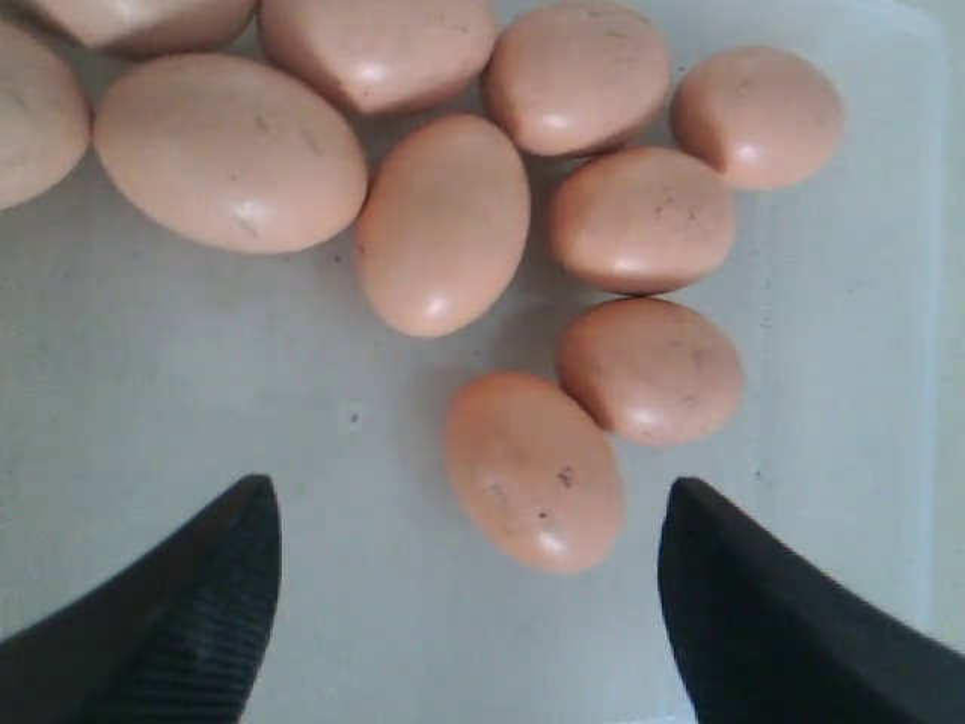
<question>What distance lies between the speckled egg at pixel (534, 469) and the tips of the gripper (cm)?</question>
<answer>Approx. 6.5 centimeters</answer>
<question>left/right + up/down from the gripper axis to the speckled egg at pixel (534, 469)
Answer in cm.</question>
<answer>Right 1.5 centimeters and down 2.4 centimeters</answer>
